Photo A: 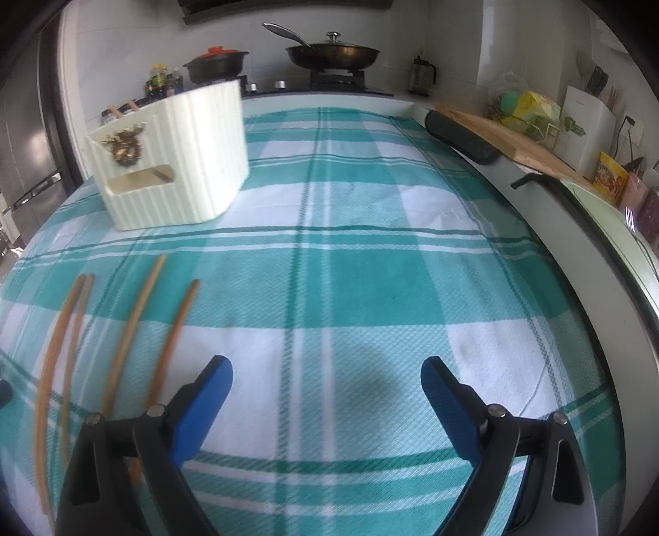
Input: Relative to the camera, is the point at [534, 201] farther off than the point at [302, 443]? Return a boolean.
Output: true
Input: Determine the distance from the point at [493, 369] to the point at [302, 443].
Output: ~11.9 cm
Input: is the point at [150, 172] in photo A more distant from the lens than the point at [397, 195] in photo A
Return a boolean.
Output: false
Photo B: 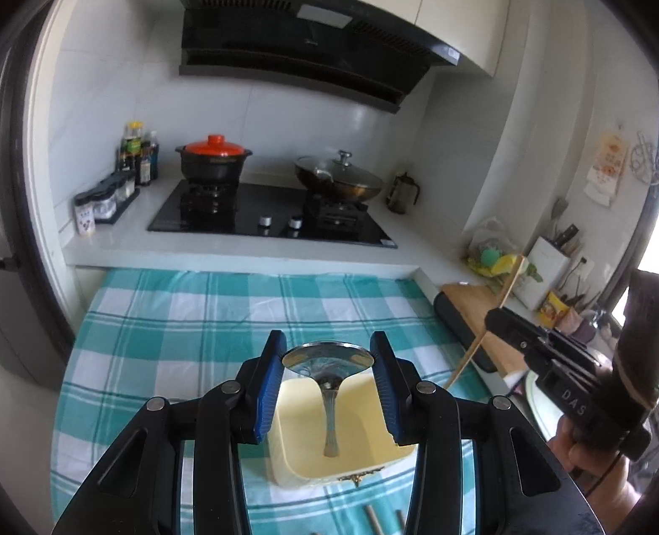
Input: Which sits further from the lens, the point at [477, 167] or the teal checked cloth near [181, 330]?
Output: the point at [477, 167]
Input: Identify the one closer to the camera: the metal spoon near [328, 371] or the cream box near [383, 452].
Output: the metal spoon
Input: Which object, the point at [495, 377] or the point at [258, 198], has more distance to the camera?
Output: the point at [258, 198]
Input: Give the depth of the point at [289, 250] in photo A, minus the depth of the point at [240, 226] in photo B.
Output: -48.9 cm
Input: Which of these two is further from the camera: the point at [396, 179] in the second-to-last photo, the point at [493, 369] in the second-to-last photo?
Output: the point at [396, 179] in the second-to-last photo
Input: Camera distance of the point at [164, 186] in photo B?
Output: ~79.8 cm
